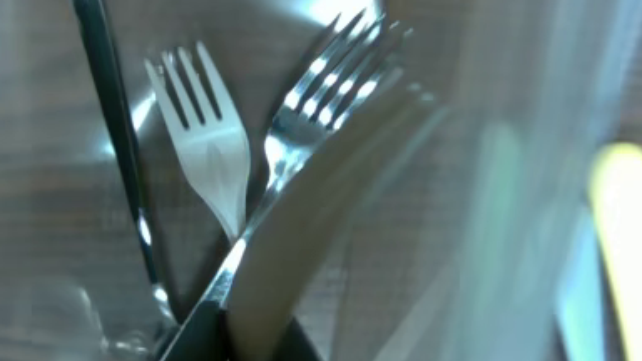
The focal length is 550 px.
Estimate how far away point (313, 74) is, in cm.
19.8
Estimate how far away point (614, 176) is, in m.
0.194
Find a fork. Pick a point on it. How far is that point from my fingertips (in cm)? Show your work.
Where the fingertips would meet: at (242, 327), depth: about 9.5 cm
Fork: at (206, 131), depth: about 20.3 cm
Ahead = object depth - fingertip depth = 20.3 - 9.5 = 10.8 cm
Right of the fingertips: about -1.5 cm
Down from the fingertips: about -3.5 cm
Total distance = sqrt(ahead^2 + right^2 + down^2) = sqrt(10.8^2 + (-1.5)^2 + (-3.5)^2) = 11.5 cm
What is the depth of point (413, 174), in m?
0.204
